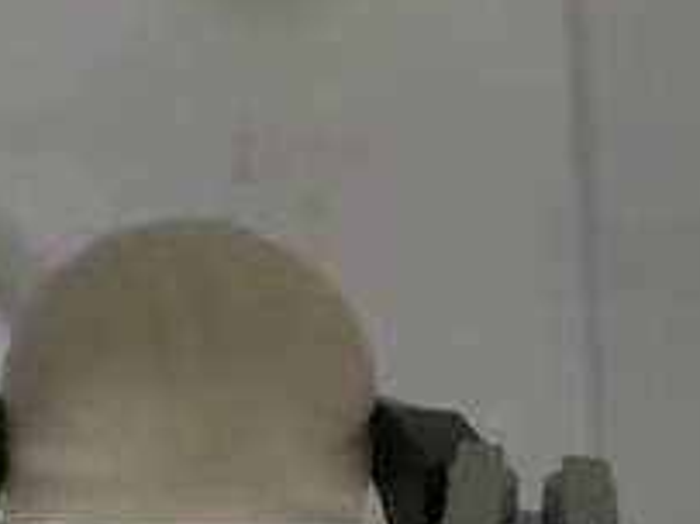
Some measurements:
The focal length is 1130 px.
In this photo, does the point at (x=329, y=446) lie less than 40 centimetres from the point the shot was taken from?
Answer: Yes
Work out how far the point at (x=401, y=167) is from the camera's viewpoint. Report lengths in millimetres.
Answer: Approximately 457 millimetres
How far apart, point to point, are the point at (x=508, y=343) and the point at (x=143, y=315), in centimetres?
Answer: Approximately 27.7 centimetres
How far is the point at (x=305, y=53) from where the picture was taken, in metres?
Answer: Approximately 0.439 metres
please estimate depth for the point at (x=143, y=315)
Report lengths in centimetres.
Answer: Approximately 22.1 centimetres
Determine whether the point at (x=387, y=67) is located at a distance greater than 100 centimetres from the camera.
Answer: No
